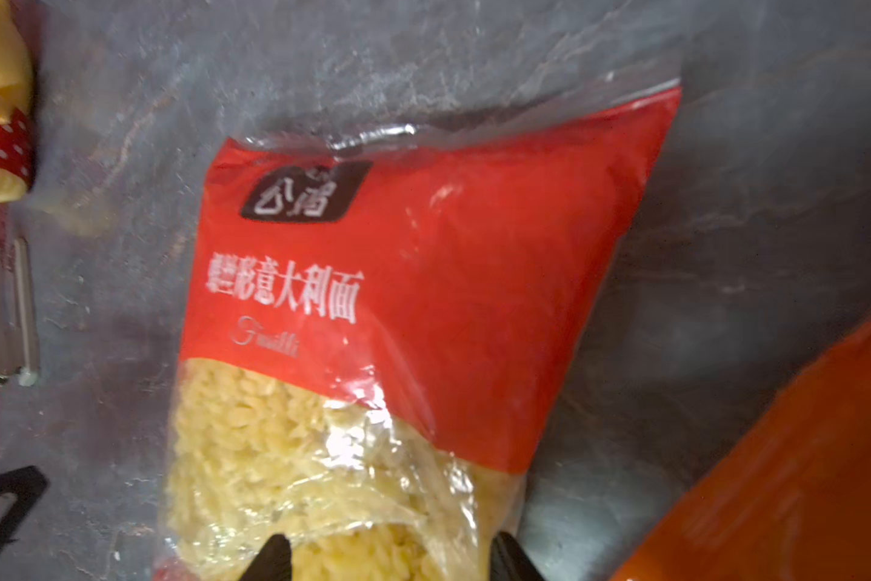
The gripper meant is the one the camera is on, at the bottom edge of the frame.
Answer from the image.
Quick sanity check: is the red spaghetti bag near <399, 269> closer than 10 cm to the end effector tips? yep
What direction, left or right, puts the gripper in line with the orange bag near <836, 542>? right
